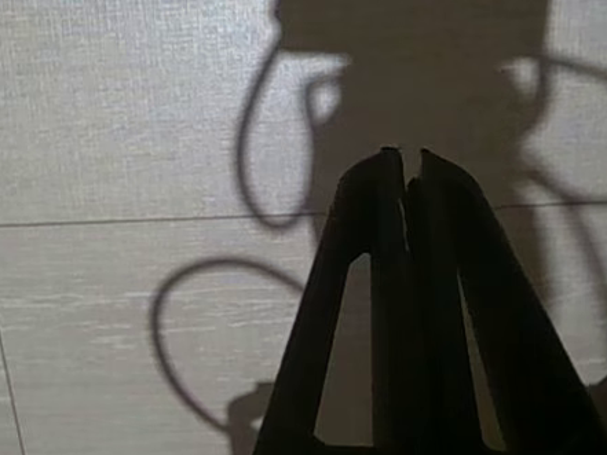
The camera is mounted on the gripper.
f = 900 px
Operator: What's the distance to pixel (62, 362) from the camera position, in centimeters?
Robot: 51.6
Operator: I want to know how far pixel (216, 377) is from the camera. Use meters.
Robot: 0.516
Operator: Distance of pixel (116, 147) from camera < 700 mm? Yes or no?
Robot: yes
